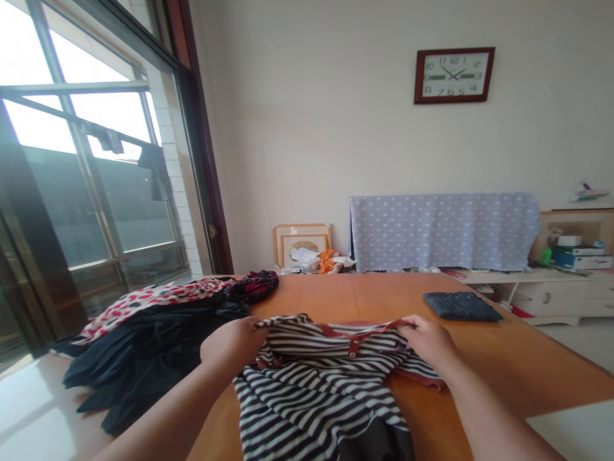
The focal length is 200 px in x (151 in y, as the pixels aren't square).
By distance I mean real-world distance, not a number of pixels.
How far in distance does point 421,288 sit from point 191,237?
164.6 centimetres

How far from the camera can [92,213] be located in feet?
8.31

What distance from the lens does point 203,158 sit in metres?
1.45

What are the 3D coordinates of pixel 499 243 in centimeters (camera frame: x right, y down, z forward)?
(147.5, 13.1, 140.7)

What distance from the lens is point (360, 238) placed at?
1435 millimetres

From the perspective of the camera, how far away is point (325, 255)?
1533 millimetres

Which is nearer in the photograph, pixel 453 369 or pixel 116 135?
pixel 453 369

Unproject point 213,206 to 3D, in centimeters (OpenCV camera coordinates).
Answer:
(-65.6, -22.7, 155.1)

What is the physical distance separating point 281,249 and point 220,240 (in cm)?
48.4

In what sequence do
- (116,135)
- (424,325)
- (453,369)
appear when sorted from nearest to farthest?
1. (453,369)
2. (424,325)
3. (116,135)

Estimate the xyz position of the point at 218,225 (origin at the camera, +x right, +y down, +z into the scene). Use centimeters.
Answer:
(-65.2, -4.2, 160.7)

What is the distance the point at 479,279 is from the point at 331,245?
44.25 inches

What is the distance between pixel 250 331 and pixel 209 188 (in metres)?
1.42

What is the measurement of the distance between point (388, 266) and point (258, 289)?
107.6 centimetres

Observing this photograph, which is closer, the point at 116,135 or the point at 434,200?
the point at 434,200

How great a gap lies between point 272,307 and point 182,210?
1.35 m

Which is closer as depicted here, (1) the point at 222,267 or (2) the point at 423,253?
(2) the point at 423,253

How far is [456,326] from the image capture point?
0.47 metres

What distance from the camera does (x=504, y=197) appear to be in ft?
4.30

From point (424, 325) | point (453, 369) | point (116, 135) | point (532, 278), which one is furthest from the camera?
point (116, 135)

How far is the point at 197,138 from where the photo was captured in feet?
4.63

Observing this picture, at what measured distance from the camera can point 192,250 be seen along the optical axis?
67.89 inches

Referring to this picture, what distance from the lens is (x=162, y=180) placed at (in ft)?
8.31
